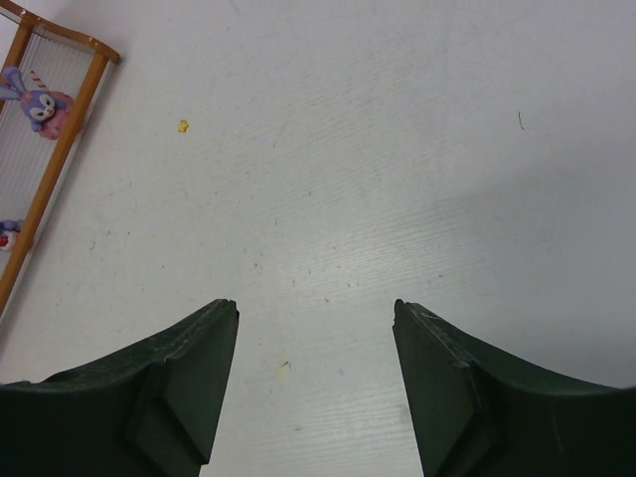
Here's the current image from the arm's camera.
### How far in the gripper's pointing direction does the purple bunny located at [38, 104] lie beyond the fingertips in inches? Tell me briefly.
Something like 11.6in.

### Where is the purple bunny located at [38, 104] left-right relative to the gripper fingers, and how far in inches? Tell me briefly.
Around 11.7in left.

